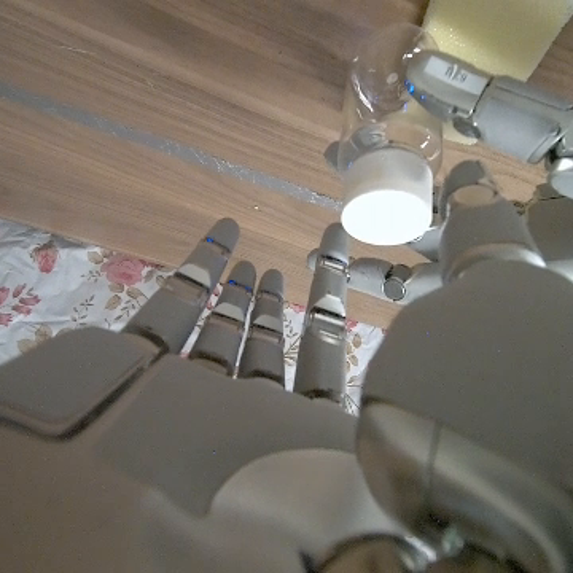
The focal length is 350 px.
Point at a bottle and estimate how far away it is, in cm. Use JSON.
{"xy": [390, 142], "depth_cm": 15.8}
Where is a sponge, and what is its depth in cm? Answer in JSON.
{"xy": [495, 32], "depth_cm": 20.4}
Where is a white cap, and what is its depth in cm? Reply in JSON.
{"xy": [385, 180], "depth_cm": 15.4}
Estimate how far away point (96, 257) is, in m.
0.55
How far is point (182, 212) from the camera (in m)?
0.43
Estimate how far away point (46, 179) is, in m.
0.42
